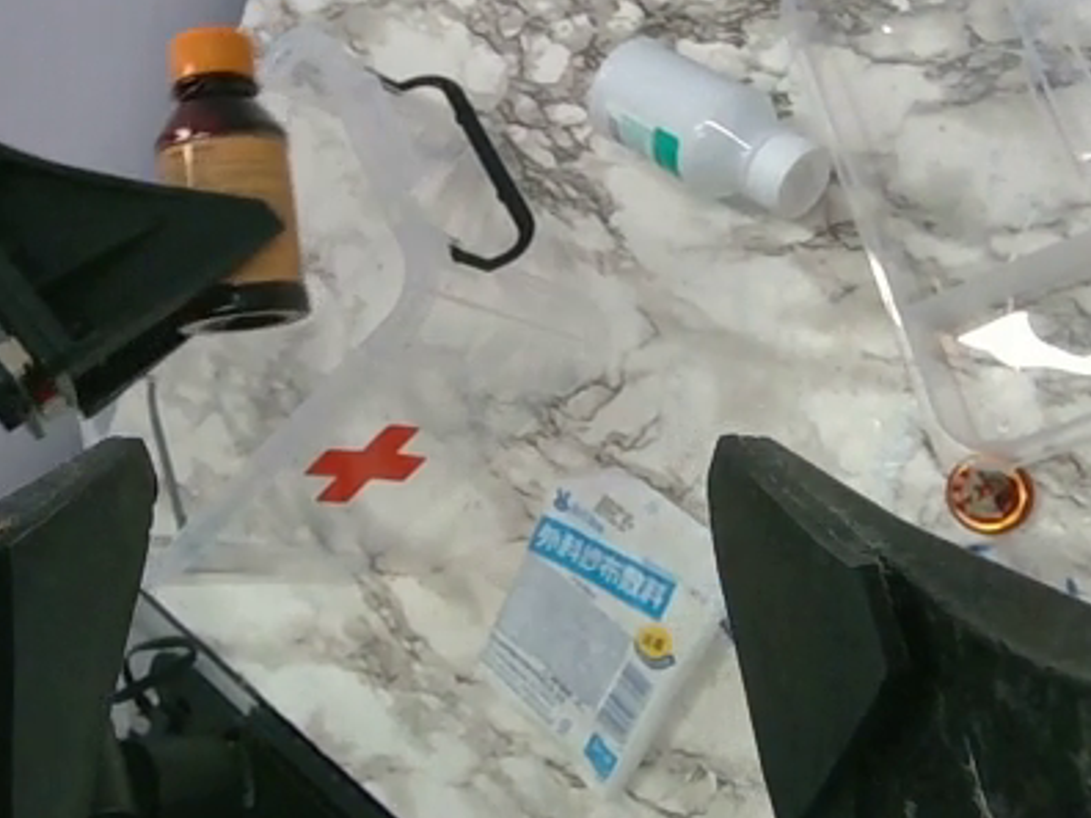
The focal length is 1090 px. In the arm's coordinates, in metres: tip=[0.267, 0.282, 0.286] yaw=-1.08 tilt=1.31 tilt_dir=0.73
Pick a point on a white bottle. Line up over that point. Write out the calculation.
White bottle: at (695, 136)
Where the gripper would land: (1026, 589)
Gap right in the image ≈ -0.075 m
Gap up in the image ≈ 0.169 m
Image right, in the arm's axes = (cos(yaw), sin(yaw)) = (cos(-1.08), sin(-1.08)) = (0.471, -0.882)
Image up, in the arm's axes = (-sin(yaw), cos(yaw)) = (0.882, 0.471)
Move = gap right * image right + gap up * image up = -0.075 * (0.471, -0.882) + 0.169 * (0.882, 0.471) = (0.114, 0.146) m
New position = tip + move = (0.267, 0.282) + (0.114, 0.146) = (0.381, 0.428) m
Distance to move = sqrt(0.114^2 + 0.146^2) = 0.185 m
Lined up already (within 0.02 m)? 0.185 >= 0.02, so no
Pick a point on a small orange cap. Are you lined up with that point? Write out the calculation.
Small orange cap: at (990, 494)
Where the gripper would land: (1026, 589)
Gap right in the image ≈ -0.004 m
Gap up in the image ≈ 0.029 m
Image right, in the arm's axes = (cos(yaw), sin(yaw)) = (cos(-1.08), sin(-1.08)) = (0.471, -0.882)
Image up, in the arm's axes = (-sin(yaw), cos(yaw)) = (0.882, 0.471)
Move = gap right * image right + gap up * image up = -0.004 * (0.471, -0.882) + 0.029 * (0.882, 0.471) = (0.024, 0.017) m
New position = tip + move = (0.267, 0.282) + (0.024, 0.017) = (0.291, 0.299) m
Distance to move = sqrt(0.024^2 + 0.017^2) = 0.029 m
Lined up (within 0.02 m)? 0.029 >= 0.02, so no
